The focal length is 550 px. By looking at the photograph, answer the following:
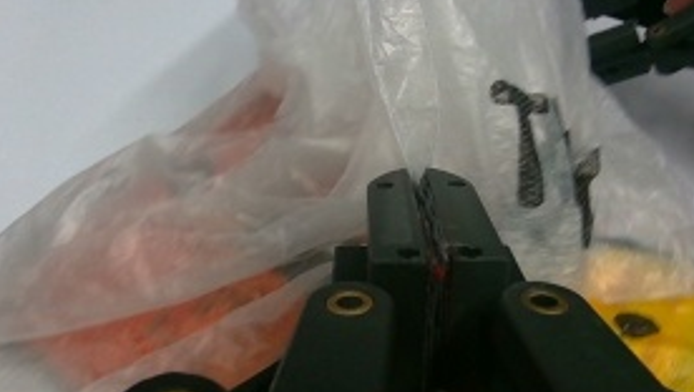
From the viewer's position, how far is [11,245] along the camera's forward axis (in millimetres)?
223

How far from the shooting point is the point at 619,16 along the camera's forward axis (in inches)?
10.53

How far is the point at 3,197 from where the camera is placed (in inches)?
10.23

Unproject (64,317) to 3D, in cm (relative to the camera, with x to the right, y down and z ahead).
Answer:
(-10.3, 4.5, 20.1)

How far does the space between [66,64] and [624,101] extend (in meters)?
0.320

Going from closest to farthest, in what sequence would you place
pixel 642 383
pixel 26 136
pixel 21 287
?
1. pixel 642 383
2. pixel 21 287
3. pixel 26 136

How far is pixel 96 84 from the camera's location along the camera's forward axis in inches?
12.08

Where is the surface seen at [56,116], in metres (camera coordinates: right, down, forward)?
(-0.153, -0.042, 0.291)

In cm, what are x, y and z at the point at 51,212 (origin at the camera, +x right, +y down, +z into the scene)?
(-12.2, 0.7, 22.8)

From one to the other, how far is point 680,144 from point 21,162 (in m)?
0.338

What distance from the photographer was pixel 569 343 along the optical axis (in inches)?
2.53

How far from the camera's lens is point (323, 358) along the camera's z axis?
6.2cm

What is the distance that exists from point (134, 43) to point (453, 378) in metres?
0.307

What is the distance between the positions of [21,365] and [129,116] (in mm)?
139

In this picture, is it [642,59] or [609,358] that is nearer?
[609,358]

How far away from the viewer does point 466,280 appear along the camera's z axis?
80mm

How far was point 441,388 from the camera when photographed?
0.086 m

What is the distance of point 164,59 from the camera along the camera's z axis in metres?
0.320

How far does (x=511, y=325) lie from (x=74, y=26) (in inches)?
13.70

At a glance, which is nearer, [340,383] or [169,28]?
[340,383]

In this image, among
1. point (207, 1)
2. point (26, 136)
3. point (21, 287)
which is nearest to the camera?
point (21, 287)

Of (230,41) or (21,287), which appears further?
(230,41)
